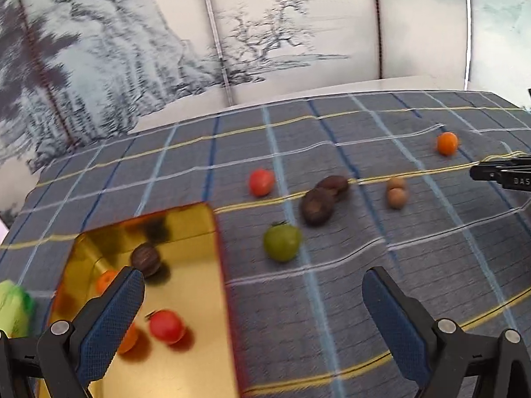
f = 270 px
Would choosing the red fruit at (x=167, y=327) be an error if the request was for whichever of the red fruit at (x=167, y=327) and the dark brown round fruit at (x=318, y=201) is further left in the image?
No
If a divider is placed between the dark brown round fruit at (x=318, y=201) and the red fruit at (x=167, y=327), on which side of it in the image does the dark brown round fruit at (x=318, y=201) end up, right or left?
Right
